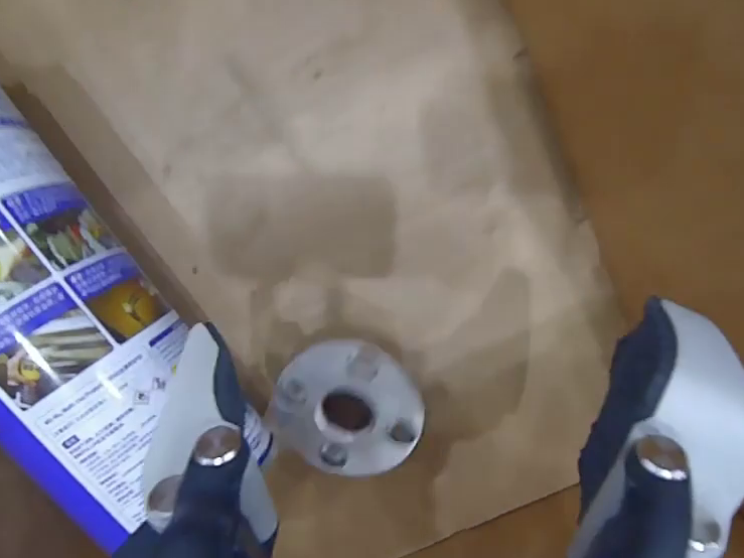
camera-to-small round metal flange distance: 7.3 inches
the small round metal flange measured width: 2.2 inches
